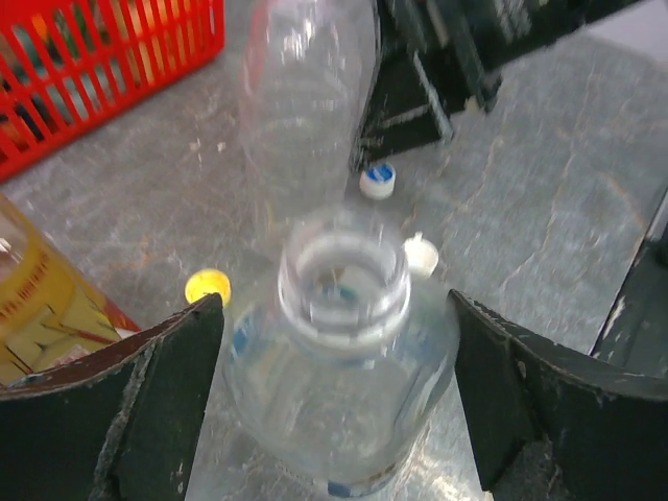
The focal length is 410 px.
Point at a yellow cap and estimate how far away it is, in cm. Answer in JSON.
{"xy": [210, 281], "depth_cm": 29.0}
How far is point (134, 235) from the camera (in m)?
0.322
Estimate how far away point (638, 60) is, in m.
0.529
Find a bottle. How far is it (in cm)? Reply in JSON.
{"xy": [309, 62], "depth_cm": 18.4}
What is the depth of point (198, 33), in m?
0.422
